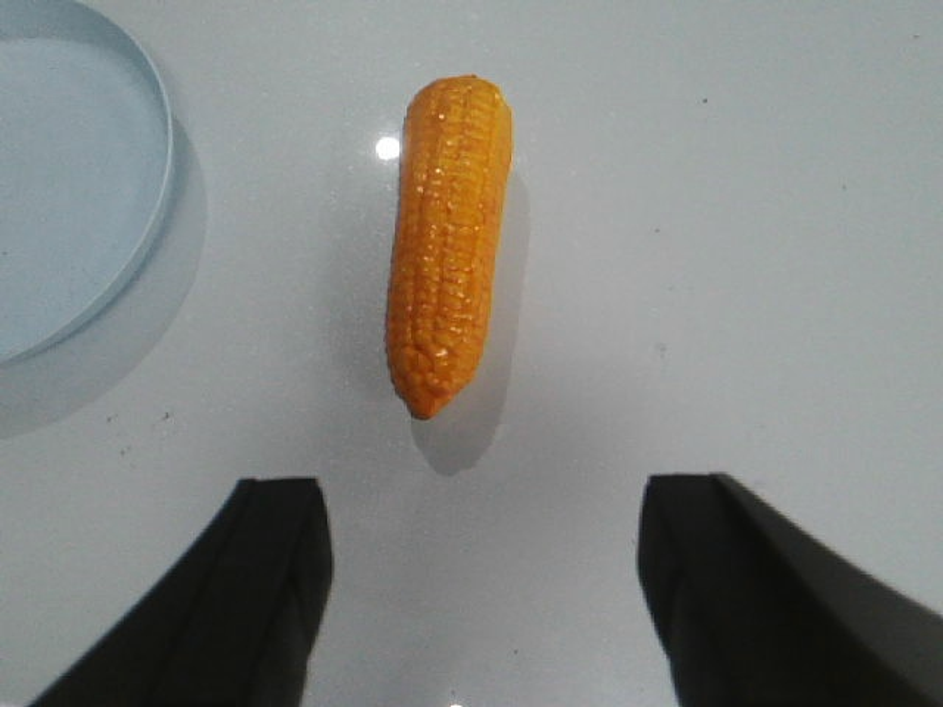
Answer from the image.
Prompt: Find the true width of the corn seen at x=457, y=128. In cm, please.
Response: 3.8 cm

Prompt: Which one is more distant from the lens: the corn seen at x=457, y=128 or the plate seen at x=86, y=125?
Response: the plate

Prompt: Before I go further, how long is the corn seen at x=457, y=128 in cm?
Response: 13.2 cm

